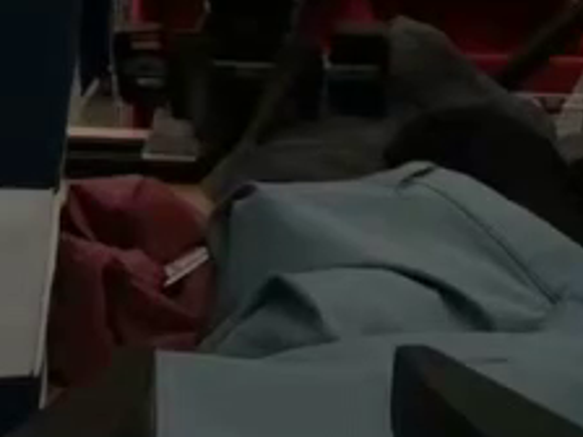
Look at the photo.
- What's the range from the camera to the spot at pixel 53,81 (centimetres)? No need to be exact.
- 24 centimetres
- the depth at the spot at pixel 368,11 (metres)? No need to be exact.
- 2.10 metres
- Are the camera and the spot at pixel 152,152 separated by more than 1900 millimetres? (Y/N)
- N
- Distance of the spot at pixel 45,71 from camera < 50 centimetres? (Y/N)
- Y
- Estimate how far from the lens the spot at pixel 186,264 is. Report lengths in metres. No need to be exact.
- 0.53 metres
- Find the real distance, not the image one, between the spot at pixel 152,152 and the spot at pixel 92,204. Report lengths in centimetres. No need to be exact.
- 27 centimetres
